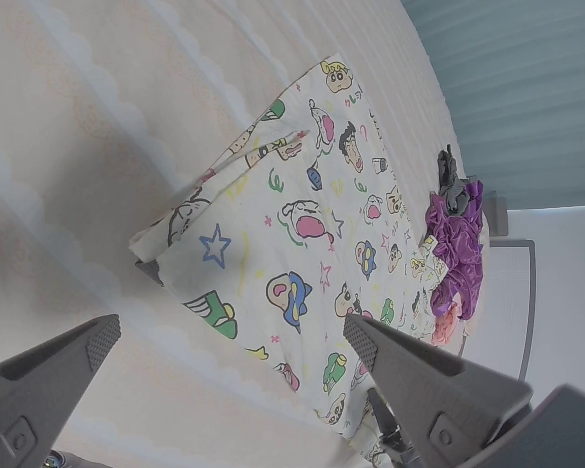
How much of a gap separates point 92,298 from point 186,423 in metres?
0.117

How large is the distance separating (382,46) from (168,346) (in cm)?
61.9

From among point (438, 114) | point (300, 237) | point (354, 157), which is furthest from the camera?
point (438, 114)

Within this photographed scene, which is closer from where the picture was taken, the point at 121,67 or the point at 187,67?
the point at 121,67

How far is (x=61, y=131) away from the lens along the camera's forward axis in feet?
0.267

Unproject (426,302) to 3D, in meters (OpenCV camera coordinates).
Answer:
(0.304, 0.156, 0.525)

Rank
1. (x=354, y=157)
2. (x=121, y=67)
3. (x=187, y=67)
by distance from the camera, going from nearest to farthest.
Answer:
(x=121, y=67) < (x=187, y=67) < (x=354, y=157)

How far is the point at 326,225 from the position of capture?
0.788 ft

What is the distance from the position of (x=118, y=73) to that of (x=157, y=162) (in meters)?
0.065

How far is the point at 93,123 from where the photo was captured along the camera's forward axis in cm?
9.4

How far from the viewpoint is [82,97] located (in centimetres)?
8.7

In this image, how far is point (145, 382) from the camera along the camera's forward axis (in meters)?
0.120

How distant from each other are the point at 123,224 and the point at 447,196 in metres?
0.739

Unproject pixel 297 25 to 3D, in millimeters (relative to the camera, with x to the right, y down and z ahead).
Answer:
(20, -243, 227)

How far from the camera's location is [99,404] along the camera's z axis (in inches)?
3.90

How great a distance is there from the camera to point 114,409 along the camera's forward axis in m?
0.105

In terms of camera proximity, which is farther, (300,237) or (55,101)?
(300,237)

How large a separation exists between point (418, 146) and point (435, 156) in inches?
7.34

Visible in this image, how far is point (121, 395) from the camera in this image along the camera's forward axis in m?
0.109

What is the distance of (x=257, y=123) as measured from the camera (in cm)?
17.9

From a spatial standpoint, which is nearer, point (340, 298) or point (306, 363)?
point (306, 363)

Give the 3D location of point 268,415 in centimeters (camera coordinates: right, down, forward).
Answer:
(-1.3, 16.7, 19.7)

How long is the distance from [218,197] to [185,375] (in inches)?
4.73
